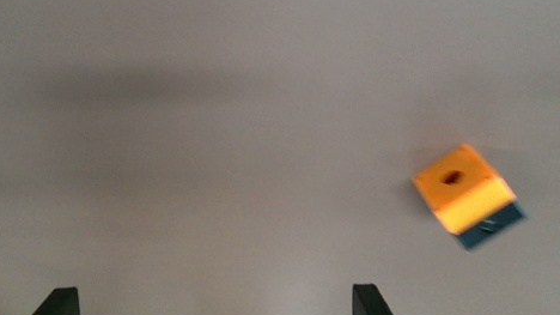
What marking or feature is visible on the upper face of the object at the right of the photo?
A dark round spot
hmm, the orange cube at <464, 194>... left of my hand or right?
Right.
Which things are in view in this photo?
An orange block with a dark base and two dark gripper tips are in view on a plain grey surface.
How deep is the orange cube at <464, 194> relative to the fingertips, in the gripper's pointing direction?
Approximately 11.6 in.
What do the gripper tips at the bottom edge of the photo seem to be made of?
Possibly black plastic or rubber
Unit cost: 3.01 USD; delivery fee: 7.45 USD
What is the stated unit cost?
The stated unit cost is 3.01 USD.
